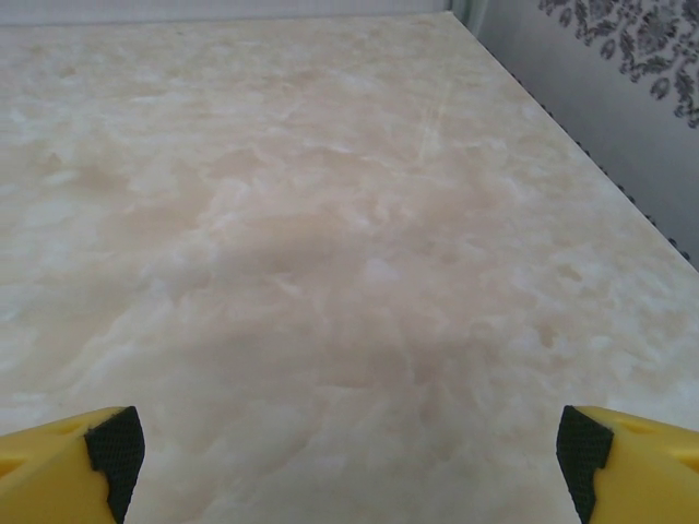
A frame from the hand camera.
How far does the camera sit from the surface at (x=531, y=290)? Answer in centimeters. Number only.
23.4

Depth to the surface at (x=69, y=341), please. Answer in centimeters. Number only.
19.4

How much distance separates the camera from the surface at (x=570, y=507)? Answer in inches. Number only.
6.6

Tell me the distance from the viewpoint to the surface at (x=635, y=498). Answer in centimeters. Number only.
7.0

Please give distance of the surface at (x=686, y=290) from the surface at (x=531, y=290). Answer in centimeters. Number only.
9.4

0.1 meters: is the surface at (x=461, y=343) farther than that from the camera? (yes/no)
yes

